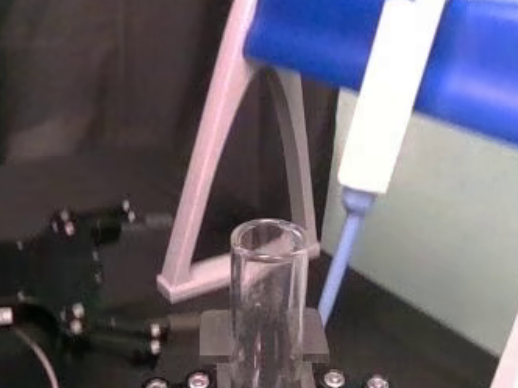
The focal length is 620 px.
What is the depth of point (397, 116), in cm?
32.9
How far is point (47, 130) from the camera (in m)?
0.795
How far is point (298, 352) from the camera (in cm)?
14.1
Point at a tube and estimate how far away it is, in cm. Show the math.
Location: (269, 246)
Opposite edges: (233, 336), (302, 336)
Size in the image = 302 − 233 = 69 px
Real size ≈ 1.6 cm
Distance = focal length × real size / size in the image = 620 × 1.6 / 69 = 14.4 cm
